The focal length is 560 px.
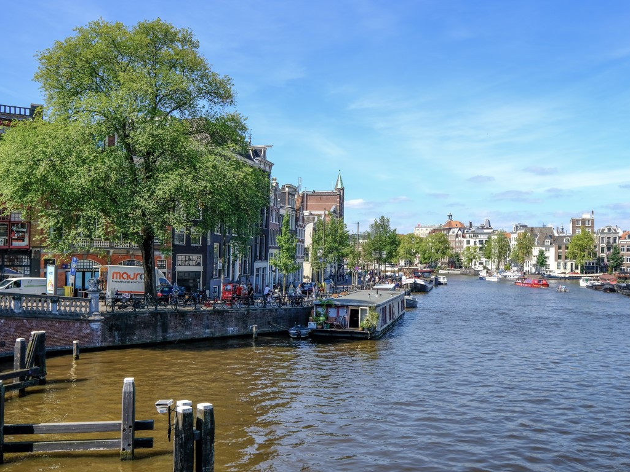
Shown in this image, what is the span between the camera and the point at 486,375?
3054 cm

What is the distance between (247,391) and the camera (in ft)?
82.2

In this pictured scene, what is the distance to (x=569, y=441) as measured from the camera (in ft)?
66.5

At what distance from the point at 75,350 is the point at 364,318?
66.4 ft

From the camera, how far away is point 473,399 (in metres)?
25.4

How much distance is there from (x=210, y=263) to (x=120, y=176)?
20.7 m

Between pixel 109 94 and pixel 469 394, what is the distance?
87.2 ft

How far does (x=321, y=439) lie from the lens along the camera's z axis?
64.5ft

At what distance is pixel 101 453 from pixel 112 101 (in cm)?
2173

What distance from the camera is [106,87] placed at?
35003 mm

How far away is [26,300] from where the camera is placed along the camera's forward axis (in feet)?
95.9

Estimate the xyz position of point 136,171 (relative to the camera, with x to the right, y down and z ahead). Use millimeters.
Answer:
(-10744, -3900, 33726)

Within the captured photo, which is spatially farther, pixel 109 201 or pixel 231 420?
pixel 109 201

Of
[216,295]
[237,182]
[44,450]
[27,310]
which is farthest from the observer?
[216,295]

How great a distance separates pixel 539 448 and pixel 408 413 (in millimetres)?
5266

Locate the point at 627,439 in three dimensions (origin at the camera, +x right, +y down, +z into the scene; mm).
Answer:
(11568, 7543, 20791)

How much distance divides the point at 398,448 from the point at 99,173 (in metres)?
21.7

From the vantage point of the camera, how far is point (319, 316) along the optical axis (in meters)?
41.6

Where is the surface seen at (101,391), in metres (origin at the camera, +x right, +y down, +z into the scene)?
(-8.98, 6.54, 23.62)

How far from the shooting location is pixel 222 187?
3308cm

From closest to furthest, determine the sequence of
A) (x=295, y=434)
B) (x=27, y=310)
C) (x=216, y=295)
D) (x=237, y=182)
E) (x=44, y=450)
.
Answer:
(x=44, y=450)
(x=295, y=434)
(x=27, y=310)
(x=237, y=182)
(x=216, y=295)

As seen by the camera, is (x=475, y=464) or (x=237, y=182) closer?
(x=475, y=464)

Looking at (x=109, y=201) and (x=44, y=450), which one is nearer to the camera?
(x=44, y=450)
